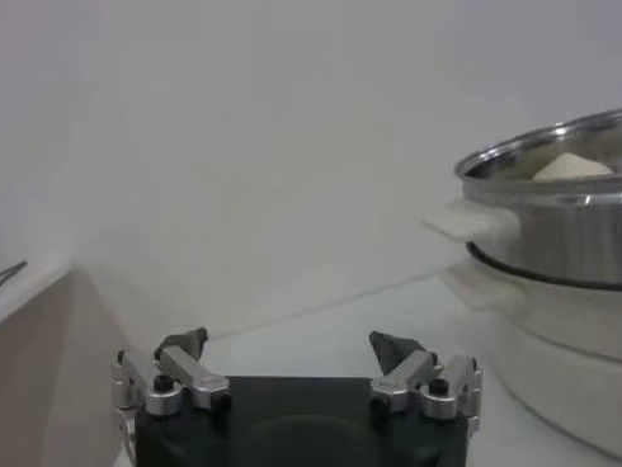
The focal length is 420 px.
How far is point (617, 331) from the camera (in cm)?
27.4
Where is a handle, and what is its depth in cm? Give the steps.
Pixel: (467, 221)
Opposite edges: (424, 220), (518, 220)
Size in the image = 518 - 424 = 94 px
Real size: about 7.7 cm
Depth = focal length * real size / size in the image = 420 * 7.7 / 94 = 34.4 cm
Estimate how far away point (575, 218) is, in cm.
26.6
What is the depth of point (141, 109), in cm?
62.1
